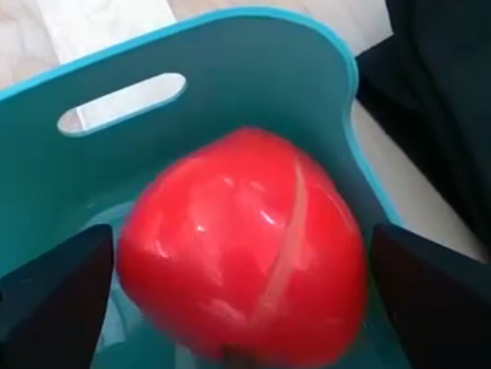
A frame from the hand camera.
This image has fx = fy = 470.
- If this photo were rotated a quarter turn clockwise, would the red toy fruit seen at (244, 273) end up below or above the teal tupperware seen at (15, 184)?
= below
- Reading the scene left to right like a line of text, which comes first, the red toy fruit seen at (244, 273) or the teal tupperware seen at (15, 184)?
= the teal tupperware
